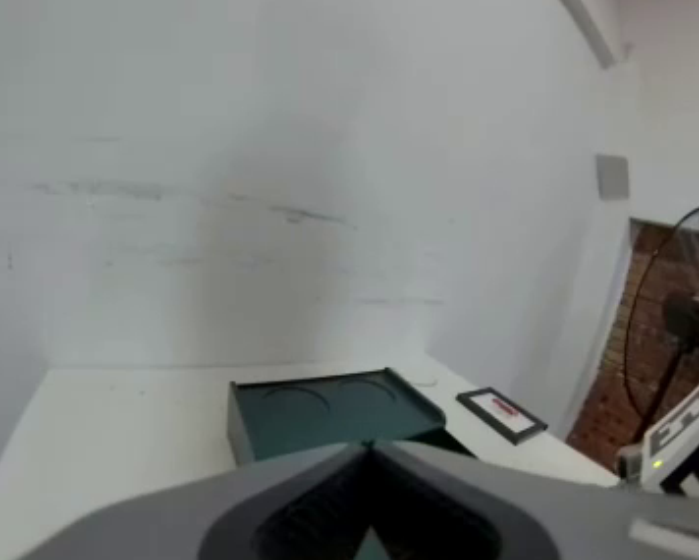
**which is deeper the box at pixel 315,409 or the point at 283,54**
point at 283,54

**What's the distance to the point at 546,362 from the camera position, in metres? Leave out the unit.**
1.213

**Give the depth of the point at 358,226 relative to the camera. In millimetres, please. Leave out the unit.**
571

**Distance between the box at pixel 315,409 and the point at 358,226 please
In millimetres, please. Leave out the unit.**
356

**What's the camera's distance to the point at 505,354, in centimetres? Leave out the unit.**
97.7

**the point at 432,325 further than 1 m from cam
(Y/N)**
N.

